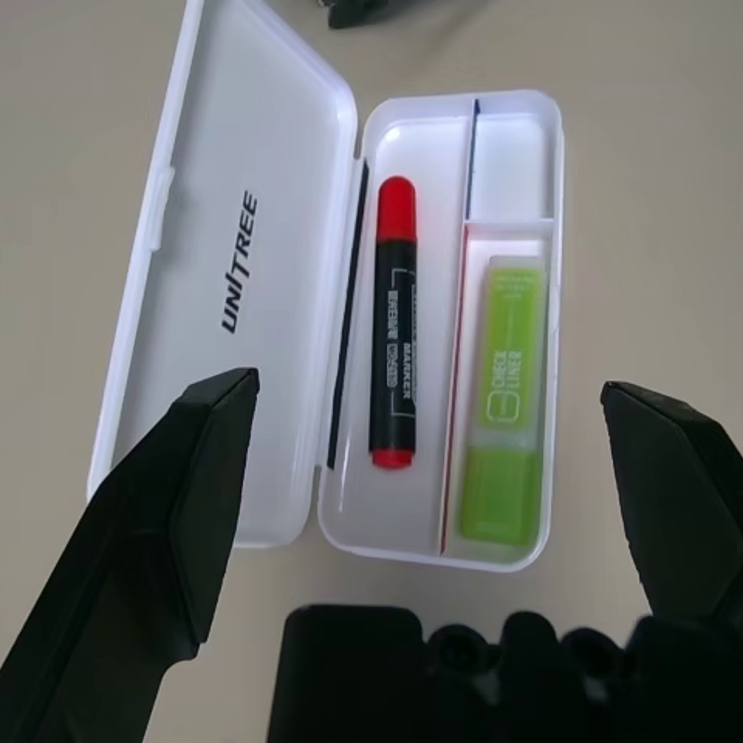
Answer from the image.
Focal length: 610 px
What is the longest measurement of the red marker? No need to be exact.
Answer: 5in
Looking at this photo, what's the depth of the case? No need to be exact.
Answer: 9in
